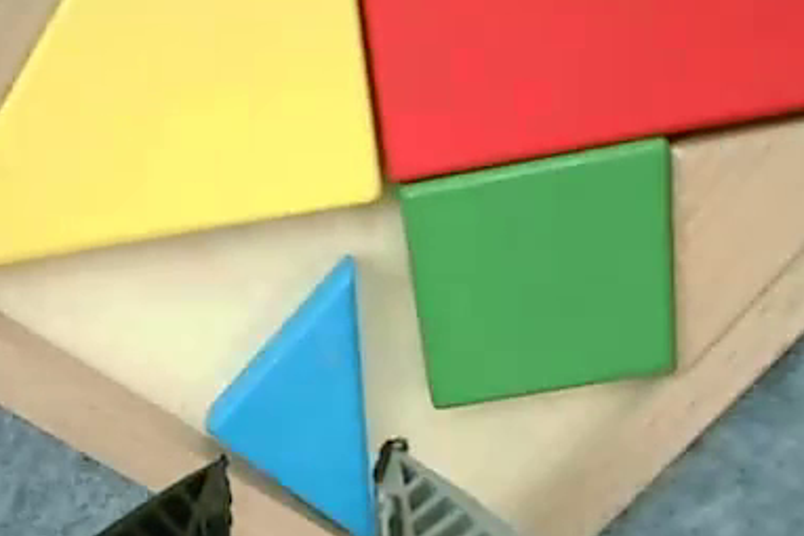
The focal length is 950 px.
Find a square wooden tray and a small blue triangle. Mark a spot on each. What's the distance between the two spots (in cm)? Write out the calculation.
Square wooden tray: pixel (32, 375), depth ≈ 14.4 cm
Small blue triangle: pixel (304, 402), depth ≈ 14.3 cm
Offset in the image plane ≈ 4.1 cm
Depth offset = 14.4 − 14.3 = 0.1 cm
Straight-line distance = √(offset in the image plane² + depth offset²) = √(4.1² + 0.1²) = 4.1 cm
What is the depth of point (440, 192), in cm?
12.9
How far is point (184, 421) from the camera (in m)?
0.153
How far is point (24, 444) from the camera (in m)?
0.158
